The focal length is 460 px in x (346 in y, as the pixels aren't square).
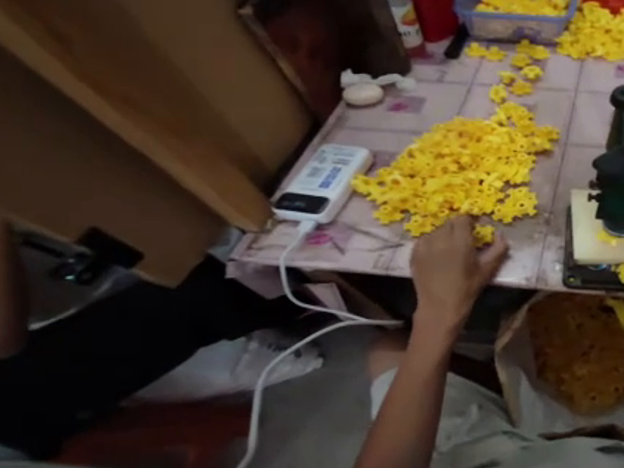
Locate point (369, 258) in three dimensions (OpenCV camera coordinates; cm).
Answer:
(5.9, 3.9, 57.7)

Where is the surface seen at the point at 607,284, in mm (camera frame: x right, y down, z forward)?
(292, 75, 429)

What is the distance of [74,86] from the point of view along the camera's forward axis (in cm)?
47.3

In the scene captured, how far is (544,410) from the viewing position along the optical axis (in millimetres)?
640

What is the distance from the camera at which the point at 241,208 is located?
0.64 metres

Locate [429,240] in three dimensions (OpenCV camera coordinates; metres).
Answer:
(0.114, 0.011, 0.513)

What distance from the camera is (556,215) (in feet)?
1.69

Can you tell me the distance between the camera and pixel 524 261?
497mm

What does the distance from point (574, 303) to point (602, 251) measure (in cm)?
54.4

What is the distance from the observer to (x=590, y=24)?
0.69m

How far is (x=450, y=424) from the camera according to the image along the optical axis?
1.912 ft

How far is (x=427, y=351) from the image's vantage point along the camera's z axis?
45.4 cm

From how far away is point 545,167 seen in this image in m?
0.56
